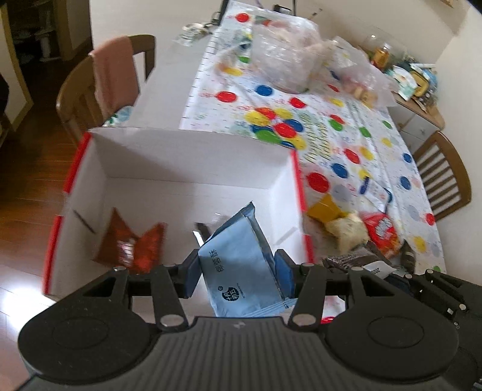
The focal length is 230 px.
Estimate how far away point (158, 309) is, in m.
0.064
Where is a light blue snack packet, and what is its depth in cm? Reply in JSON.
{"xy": [236, 261], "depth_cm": 14.1}
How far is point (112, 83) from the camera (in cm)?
55.6
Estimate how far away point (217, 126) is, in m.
0.423
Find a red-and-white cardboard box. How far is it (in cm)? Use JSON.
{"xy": [176, 178], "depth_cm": 33.9}
